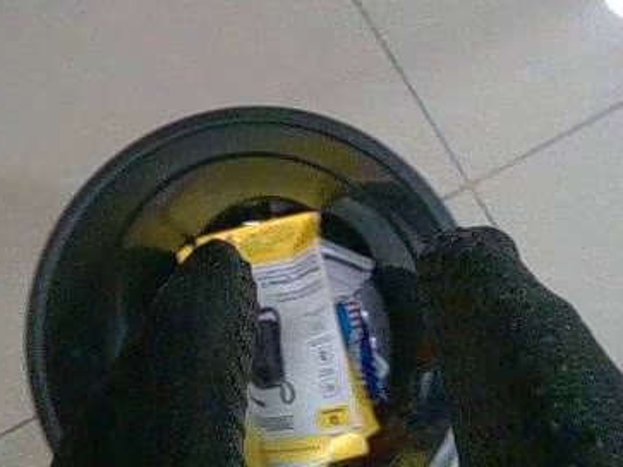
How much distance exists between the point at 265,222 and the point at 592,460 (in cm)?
46.4

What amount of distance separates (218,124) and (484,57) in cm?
33.6

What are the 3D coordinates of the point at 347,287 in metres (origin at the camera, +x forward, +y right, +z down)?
(0.526, 0.026, 0.039)

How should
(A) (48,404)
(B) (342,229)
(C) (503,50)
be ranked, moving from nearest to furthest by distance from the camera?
(A) (48,404) < (B) (342,229) < (C) (503,50)

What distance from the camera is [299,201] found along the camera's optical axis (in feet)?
1.78

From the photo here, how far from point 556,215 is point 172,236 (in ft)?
1.19

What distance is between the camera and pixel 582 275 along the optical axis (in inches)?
25.92

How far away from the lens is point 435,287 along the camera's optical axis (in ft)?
0.33

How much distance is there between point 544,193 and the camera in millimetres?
671

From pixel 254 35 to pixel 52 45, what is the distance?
0.692ft

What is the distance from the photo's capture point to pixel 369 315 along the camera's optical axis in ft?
1.74

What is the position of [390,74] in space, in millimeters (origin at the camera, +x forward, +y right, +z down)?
(698, 77, -157)

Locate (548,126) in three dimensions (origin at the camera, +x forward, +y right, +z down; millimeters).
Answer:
(681, 225, -103)

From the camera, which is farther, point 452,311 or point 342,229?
point 342,229

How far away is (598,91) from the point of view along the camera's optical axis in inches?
26.99

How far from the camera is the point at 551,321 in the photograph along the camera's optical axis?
0.07m

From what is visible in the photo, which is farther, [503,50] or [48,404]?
[503,50]

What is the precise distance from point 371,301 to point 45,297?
23.4cm

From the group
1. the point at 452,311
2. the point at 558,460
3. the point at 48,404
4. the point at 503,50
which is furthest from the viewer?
the point at 503,50

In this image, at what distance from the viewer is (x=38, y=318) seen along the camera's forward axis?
405 mm

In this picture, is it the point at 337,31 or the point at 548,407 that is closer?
the point at 548,407

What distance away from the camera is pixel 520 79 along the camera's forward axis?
689 mm

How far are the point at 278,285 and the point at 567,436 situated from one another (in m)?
0.45
